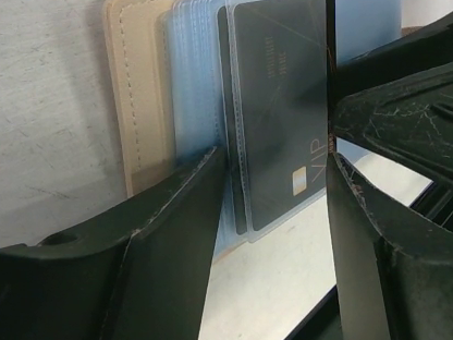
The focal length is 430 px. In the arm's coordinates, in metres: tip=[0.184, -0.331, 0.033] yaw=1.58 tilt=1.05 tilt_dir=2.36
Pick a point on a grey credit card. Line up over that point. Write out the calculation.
Grey credit card: pixel (280, 99)
Spot straight below the gripper: (252, 154)
Error right in the picture ≈ 0.013 m
Error up in the picture ≈ 0.018 m
Picture right, in the arm's axes = (cos(yaw), sin(yaw)) = (cos(1.58), sin(1.58)) = (-0.009, 1.000)
Picture up, in the arm's axes = (-sin(yaw), cos(yaw)) = (-1.000, -0.009)
Move = error right × picture right + error up × picture up = 0.013 × (-0.009, 1.000) + 0.018 × (-1.000, -0.009) = (-0.018, 0.013) m
Goal = tip + move = (0.184, -0.331) + (-0.018, 0.013) = (0.166, -0.318) m
Length of the move = √((-0.018)² + 0.013²) = 0.022 m
Lined up already (within 0.02 m)? 0.022 ≥ 0.02, so no
